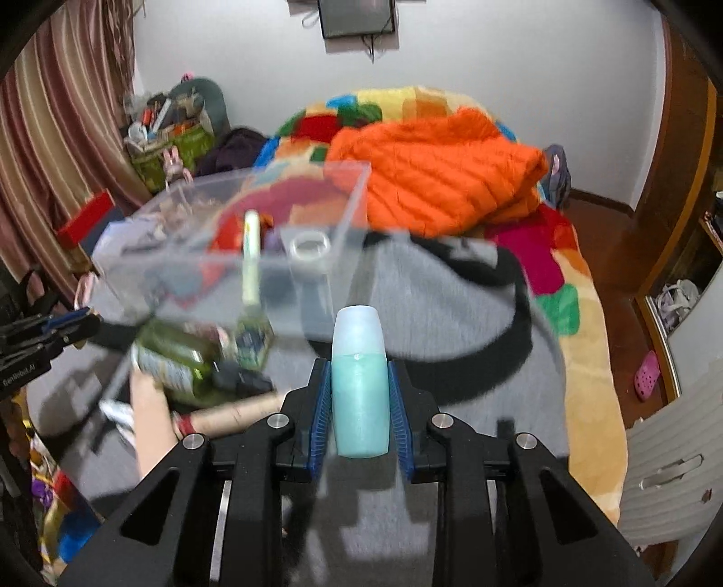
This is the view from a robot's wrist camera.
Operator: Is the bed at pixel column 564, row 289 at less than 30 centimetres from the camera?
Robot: No.
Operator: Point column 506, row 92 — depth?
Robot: About 110.6 centimetres.
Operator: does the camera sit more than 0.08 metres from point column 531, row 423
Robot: Yes.
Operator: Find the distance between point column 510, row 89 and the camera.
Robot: About 107.6 centimetres.
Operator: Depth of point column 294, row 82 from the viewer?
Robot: About 129.0 centimetres.
